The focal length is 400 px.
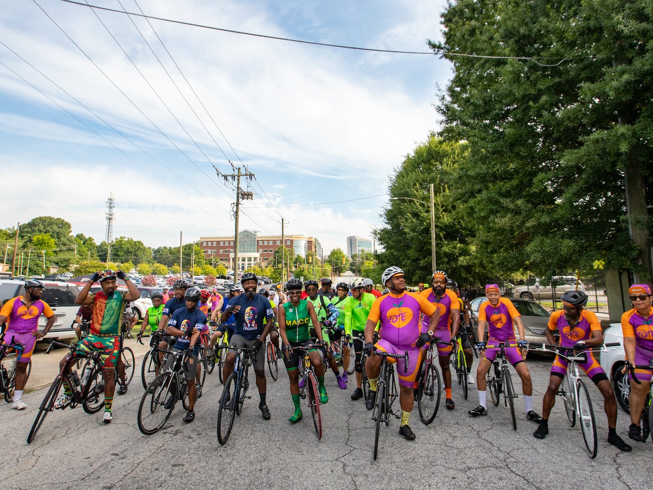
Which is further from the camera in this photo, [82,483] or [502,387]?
[502,387]

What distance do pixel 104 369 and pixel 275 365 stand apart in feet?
12.8

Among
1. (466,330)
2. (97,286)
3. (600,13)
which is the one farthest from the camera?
(97,286)

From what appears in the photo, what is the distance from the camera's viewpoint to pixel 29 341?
5936 mm

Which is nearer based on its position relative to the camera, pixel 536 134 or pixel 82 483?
pixel 82 483

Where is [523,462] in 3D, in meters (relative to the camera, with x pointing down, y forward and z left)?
(2.26, 4.15, -2.04)

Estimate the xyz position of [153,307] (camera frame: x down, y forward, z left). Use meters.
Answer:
(1.41, 9.02, 3.88)

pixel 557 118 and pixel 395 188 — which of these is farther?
pixel 395 188

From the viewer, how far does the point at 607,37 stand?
9356 millimetres

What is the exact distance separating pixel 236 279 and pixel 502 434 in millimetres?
23578

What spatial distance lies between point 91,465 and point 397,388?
17.1 ft

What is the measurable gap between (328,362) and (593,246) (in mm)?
8132

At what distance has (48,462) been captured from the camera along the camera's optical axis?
4.23 m

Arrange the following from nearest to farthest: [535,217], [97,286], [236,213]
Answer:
[535,217] < [97,286] < [236,213]

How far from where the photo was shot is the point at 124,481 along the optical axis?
379 cm

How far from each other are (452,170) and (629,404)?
2139cm

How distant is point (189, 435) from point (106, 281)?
2.42 metres

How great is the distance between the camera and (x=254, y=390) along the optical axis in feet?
24.3

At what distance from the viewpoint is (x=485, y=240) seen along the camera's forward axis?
45.7 feet

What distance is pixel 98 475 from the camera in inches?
155

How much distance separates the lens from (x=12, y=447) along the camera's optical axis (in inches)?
183

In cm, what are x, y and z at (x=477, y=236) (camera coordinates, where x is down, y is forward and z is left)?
(-34, 1612, -606)

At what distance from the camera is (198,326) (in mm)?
5613
